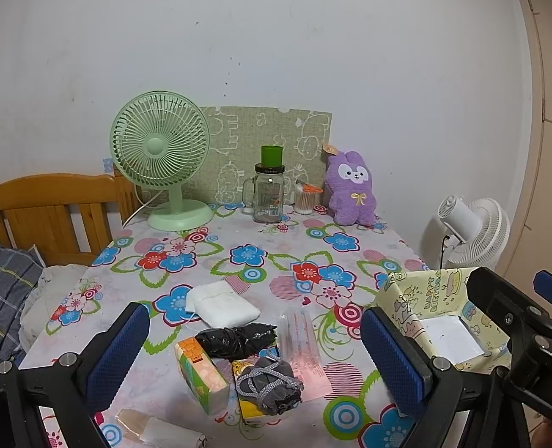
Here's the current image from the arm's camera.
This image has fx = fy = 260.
Q1. What distance is point column 100, row 329 from the camera at? Round it.
A1. About 29 cm from the camera.

Q2. Tell me the distance from the viewpoint to point column 270, row 370. Round it.
A2. About 21 cm from the camera.

Q3. Out of point column 319, row 415 and point column 292, row 145, which is closer in?
A3. It's point column 319, row 415.

Q4. How far does the camera sit from point column 309, row 185? Round it.
A4. 71 cm or so.

Q5. What distance is there between point column 292, row 145 and point column 319, row 415? Round it.
A5. About 67 cm, straight-line.

Q6. how far is it point column 195, row 217 to point column 127, row 117
Round it.
A6. 30 cm

Q7. What's the depth to point column 127, row 117? Round it.
A7. The depth is 43 cm.

Q8. What is the depth value of point column 195, row 217? Round it.
A8. 63 cm from the camera.

